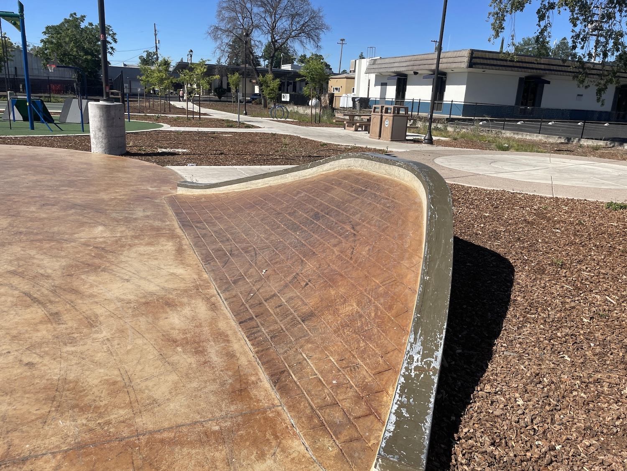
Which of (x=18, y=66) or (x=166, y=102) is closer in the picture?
(x=166, y=102)

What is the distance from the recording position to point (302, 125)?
28016mm

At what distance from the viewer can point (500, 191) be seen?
8656 millimetres

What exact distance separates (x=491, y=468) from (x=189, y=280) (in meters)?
3.21

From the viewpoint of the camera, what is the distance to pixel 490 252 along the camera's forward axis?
17.4 feet

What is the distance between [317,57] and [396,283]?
3423cm

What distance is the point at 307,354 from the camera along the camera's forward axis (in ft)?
10.5

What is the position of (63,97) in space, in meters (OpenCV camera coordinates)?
(-26.94, -14.81, 47.81)

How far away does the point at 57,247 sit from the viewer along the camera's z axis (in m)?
5.13

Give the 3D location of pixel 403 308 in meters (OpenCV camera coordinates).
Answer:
(0.66, 0.53, 3.25)

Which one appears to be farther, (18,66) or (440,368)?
(18,66)

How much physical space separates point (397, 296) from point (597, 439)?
4.81 feet

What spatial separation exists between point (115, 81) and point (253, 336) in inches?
1950

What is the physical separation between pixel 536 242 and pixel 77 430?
5.19 metres

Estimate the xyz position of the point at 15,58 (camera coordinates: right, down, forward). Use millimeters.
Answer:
(-46823, -27732, 69812)

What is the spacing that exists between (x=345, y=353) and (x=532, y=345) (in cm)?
149

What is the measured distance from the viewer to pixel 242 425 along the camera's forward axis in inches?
103

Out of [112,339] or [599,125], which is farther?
[599,125]

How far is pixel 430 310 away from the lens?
9.77 feet

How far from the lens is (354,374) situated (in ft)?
9.58

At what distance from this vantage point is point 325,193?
5.76 meters

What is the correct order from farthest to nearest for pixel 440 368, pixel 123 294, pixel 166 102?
1. pixel 166 102
2. pixel 123 294
3. pixel 440 368

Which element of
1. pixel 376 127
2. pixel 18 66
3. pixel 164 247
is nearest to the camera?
pixel 164 247
